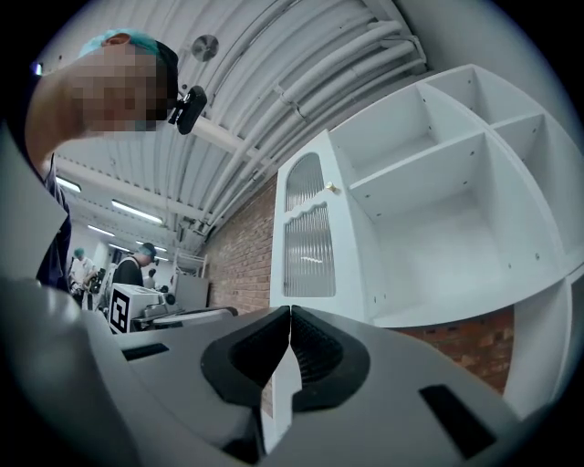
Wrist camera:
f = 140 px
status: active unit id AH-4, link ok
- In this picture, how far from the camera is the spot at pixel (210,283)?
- 2.05 m
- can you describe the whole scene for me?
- a fisheye view looks past a gripper with black ridged fingers toward a white cabinet with open shelves and a glass-panelled door. a person with a blurred face and a teal head covering leans in on the left, with other people working further back. there's a brick wall behind, and pipes and strip lights run along the white ceiling.
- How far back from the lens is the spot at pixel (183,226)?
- 2.72 m
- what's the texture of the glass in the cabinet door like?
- it's ribbed, with vertical lines running down it.
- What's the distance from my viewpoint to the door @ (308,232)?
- 0.39 m
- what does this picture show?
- a gripper's view of a white shelving cabinet in a workshop-like room, with a few people off to the left.
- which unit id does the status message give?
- AH-4
